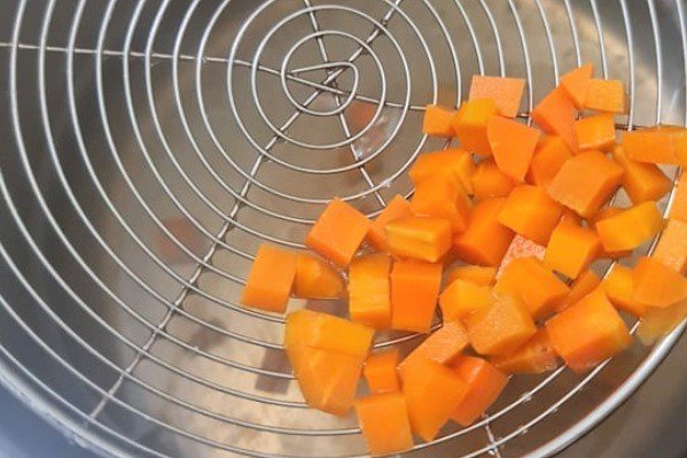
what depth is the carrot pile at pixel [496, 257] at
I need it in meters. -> 0.33 meters
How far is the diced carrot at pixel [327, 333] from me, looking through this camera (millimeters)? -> 316 millimeters
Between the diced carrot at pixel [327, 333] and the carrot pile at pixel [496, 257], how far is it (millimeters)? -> 46 millimeters
